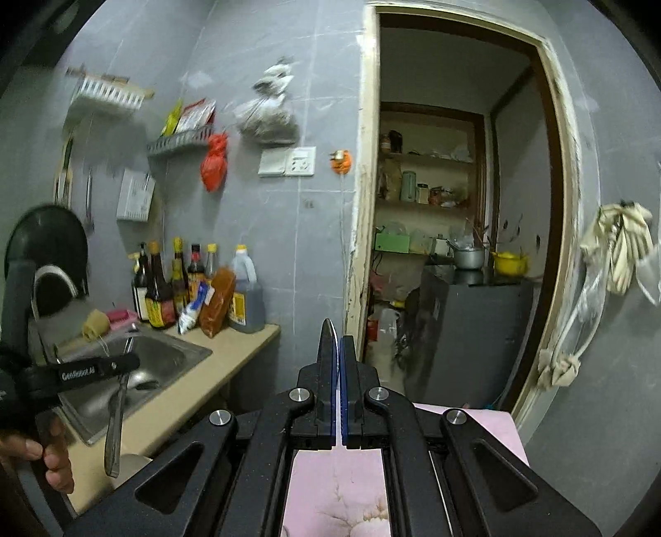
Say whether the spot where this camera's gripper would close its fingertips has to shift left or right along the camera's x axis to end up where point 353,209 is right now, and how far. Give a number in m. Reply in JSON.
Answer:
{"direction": "right", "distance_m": 0.056}

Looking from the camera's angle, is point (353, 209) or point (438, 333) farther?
point (438, 333)

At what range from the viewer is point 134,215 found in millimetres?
618

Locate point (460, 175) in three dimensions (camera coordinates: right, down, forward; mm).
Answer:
(1038, -831, 1744)

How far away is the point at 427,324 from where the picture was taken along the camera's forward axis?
4.162 ft

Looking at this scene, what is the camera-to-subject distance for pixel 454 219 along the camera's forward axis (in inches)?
71.67

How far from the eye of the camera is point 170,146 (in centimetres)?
62.9

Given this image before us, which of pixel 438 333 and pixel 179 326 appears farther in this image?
pixel 438 333

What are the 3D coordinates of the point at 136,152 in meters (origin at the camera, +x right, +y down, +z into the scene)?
(-0.685, -0.442, 0.605)

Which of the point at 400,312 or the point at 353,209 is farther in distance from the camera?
the point at 400,312

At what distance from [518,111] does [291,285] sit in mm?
1612

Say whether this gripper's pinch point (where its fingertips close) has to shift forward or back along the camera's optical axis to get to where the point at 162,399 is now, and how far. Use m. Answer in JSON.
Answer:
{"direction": "forward", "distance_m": 0.241}

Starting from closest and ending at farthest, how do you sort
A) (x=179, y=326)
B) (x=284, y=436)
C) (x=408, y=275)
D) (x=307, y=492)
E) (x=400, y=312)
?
(x=284, y=436)
(x=307, y=492)
(x=179, y=326)
(x=400, y=312)
(x=408, y=275)

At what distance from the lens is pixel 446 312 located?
100.8 centimetres

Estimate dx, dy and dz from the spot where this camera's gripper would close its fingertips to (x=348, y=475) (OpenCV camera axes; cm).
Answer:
(2.1, 24.3, 15.2)

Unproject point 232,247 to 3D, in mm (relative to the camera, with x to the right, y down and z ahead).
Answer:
(-318, -99, 767)

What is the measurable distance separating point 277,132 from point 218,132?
0.275 metres

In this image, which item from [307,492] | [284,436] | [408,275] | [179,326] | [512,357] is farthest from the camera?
[408,275]

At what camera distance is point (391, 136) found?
1735mm

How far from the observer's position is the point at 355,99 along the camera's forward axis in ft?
1.964

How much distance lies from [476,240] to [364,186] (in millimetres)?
1425

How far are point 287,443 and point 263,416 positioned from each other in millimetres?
12

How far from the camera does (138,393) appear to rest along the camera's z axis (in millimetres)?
393

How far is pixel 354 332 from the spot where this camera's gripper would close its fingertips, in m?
0.638

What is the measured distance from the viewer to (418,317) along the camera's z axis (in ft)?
4.890

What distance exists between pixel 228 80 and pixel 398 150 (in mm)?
1434

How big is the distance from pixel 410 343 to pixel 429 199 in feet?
3.544
